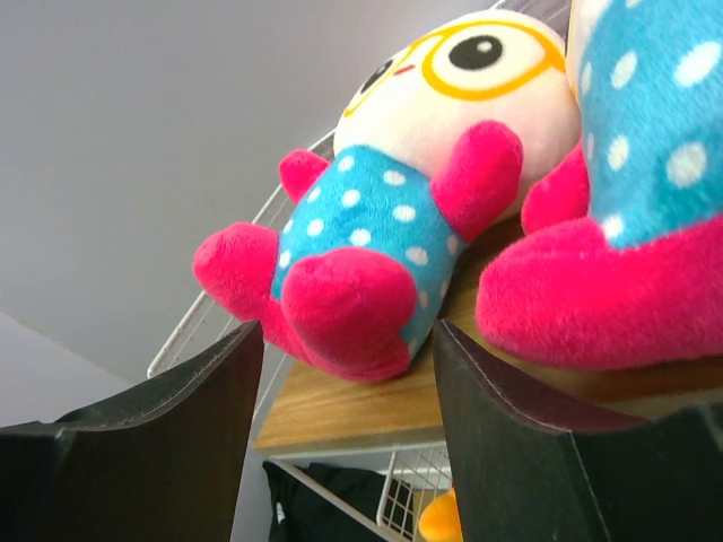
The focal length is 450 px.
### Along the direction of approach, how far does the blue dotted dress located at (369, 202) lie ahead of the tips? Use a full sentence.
In the pointing direction, the distance still to close between the jaws and the blue dotted dress located at (369, 202) is 5 centimetres.

